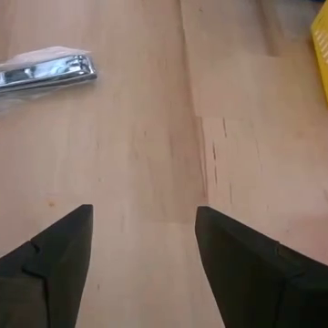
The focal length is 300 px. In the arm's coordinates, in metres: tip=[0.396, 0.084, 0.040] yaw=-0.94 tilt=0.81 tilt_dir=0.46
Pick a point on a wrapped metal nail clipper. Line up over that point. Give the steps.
Wrapped metal nail clipper: at (27, 75)
Where the gripper would land: (125, 242)
Error right in the picture: about -0.061 m
Error up in the picture: about 0.094 m
Picture right, in the arm's axes = (cos(yaw), sin(yaw)) = (cos(-0.94), sin(-0.94)) = (0.590, -0.808)
Picture up, in the arm's axes = (-sin(yaw), cos(yaw)) = (0.808, 0.590)
Move = error right * picture right + error up * picture up = -0.061 * (0.590, -0.808) + 0.094 * (0.808, 0.590) = (0.040, 0.105) m
New position = tip + move = (0.396, 0.084) + (0.040, 0.105) = (0.436, 0.189) m
Length of the move = sqrt(0.040^2 + 0.105^2) = 0.112 m
Lined up already (within 0.02 m)? 0.112 >= 0.02, so no
